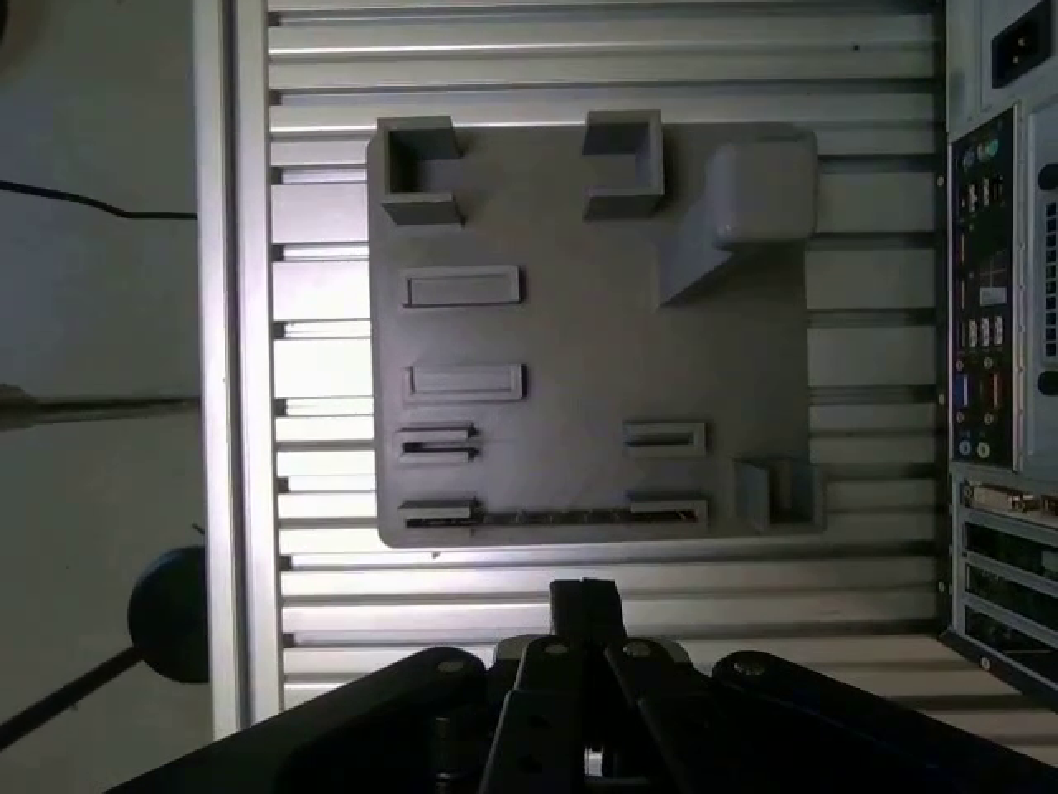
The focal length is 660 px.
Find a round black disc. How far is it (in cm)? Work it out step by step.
Location: (167, 604)
Opposite edges: (166, 554), (169, 678)
Span in pixels = sqrt((169 - 166)**2 + (678 - 554)**2) = 124 px
Real span ~ 21.3 cm
Distance from the camera = focal length * real span / span in pixels = 660 * 21.3 / 124 = 113.4 cm
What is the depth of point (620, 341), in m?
0.324
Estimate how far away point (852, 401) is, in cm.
33.3
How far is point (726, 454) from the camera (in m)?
0.324
